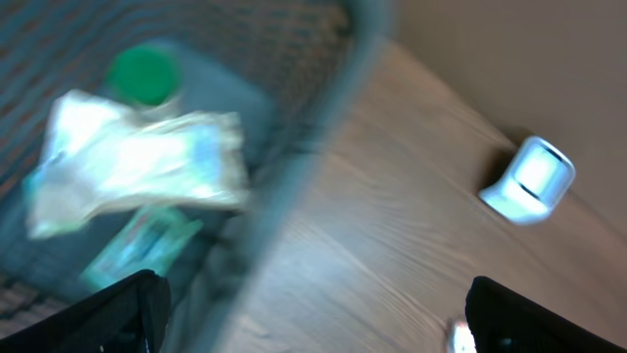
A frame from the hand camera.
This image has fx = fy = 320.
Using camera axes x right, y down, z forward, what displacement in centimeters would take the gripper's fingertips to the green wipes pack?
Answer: (-20.2, 5.0, 28.7)
